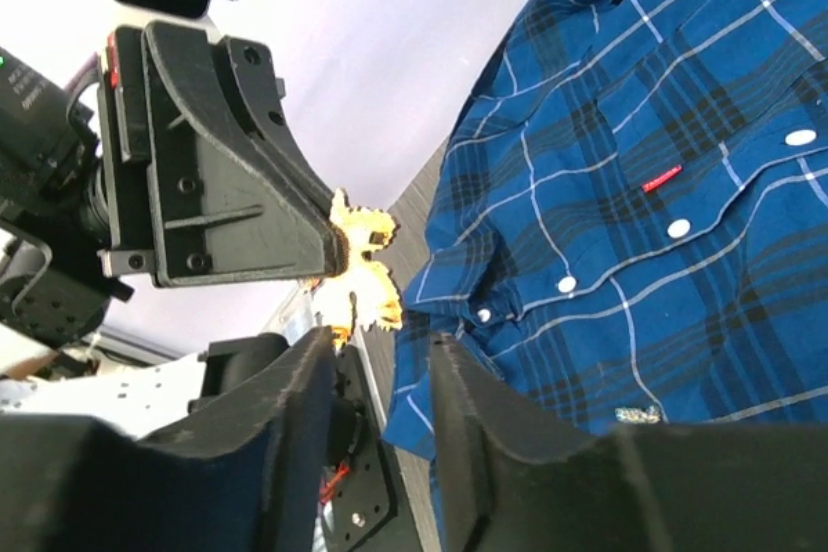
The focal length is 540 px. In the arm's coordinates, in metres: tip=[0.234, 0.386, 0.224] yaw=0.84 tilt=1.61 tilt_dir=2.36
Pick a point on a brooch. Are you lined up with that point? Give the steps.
Brooch: at (358, 271)
Going straight down, the gripper lands at: (714, 519)
Error right in the picture ~ -0.002 m
Error up in the picture ~ 0.024 m
Picture right, in the arm's axes = (cos(yaw), sin(yaw)) = (cos(0.84), sin(0.84)) = (0.667, 0.745)
Picture up, in the arm's axes = (-sin(yaw), cos(yaw)) = (-0.745, 0.667)
Move = error right * picture right + error up * picture up = -0.002 * (0.667, 0.745) + 0.024 * (-0.745, 0.667) = (-0.019, 0.015) m
Goal = tip + move = (0.234, 0.386) + (-0.019, 0.015) = (0.215, 0.401) m
Distance to move = sqrt((-0.019)**2 + 0.015**2) = 0.024 m
Lined up (within 0.02 m)? 0.024 >= 0.02, so no
